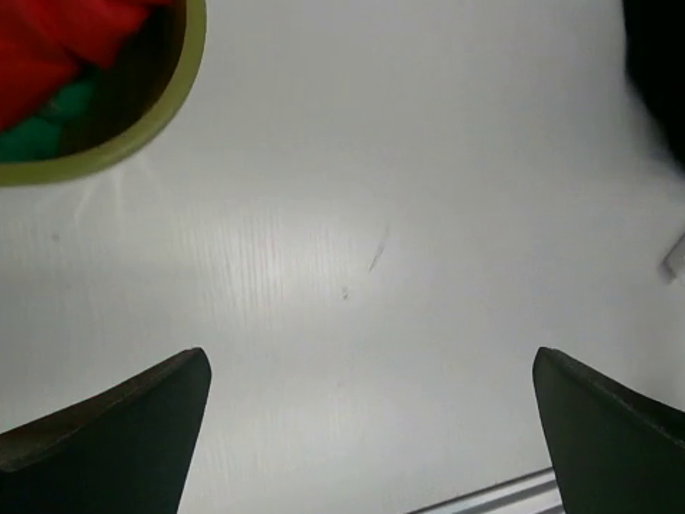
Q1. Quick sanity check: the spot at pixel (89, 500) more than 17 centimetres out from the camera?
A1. no

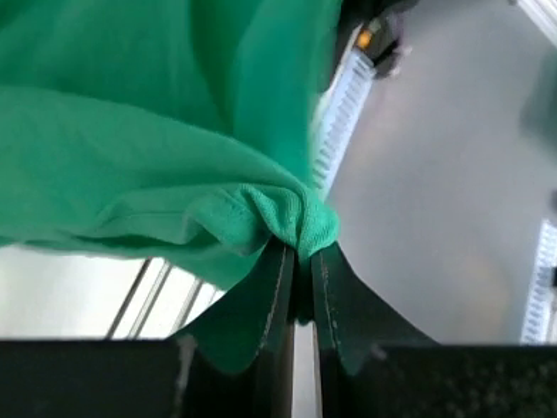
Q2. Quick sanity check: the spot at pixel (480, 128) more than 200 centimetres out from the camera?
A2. no

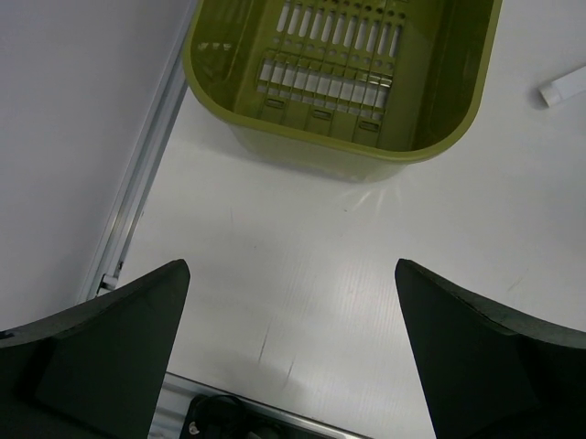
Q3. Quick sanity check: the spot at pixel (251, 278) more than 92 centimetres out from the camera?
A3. no

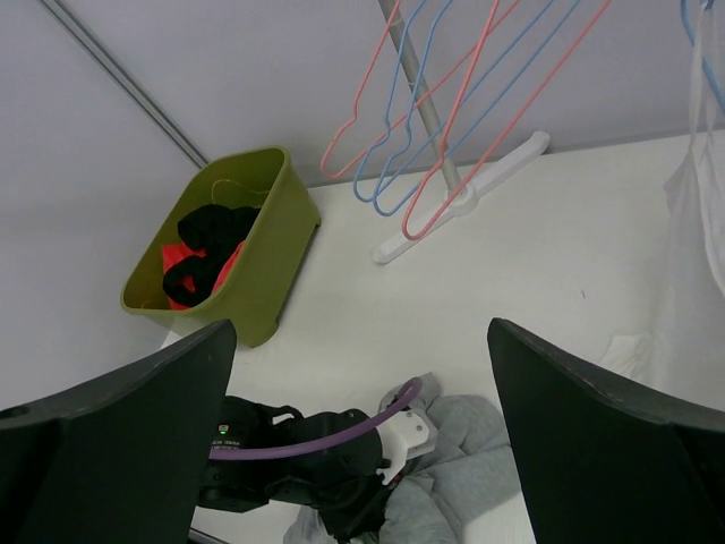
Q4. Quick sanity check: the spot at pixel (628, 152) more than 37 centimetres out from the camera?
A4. yes

